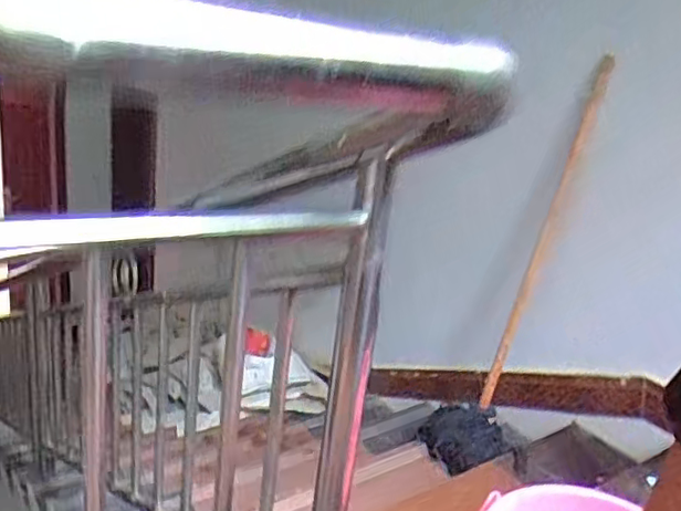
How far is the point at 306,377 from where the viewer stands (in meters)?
2.786

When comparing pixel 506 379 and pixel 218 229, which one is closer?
pixel 218 229

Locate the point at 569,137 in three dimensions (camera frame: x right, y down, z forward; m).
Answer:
(0.666, -0.342, 1.912)

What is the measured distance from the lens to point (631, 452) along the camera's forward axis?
1712 mm

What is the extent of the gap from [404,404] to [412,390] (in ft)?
0.223

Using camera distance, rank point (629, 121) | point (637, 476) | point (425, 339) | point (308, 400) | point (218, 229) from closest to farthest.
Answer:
point (218, 229) < point (637, 476) < point (629, 121) < point (425, 339) < point (308, 400)

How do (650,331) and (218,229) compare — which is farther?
(650,331)

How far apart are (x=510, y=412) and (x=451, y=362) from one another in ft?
0.962

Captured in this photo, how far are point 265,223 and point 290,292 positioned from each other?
23.6cm

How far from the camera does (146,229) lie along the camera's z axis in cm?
59.0

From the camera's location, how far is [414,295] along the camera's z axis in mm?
1978

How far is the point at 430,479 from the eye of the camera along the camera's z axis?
1785mm

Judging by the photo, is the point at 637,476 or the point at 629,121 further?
the point at 629,121

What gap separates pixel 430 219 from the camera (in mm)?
1824

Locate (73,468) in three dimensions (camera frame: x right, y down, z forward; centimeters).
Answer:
(-88.7, 70.7, 218.7)

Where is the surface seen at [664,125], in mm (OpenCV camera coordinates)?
(821, -329, 1665)

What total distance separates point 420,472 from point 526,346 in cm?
47.4

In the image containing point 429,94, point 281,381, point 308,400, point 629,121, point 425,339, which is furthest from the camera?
point 308,400

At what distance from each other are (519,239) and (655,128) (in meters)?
0.541

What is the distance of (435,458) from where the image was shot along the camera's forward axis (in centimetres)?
187.4

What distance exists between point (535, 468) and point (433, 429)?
0.360 meters

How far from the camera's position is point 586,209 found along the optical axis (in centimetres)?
177.4

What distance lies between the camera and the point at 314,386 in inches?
110.08
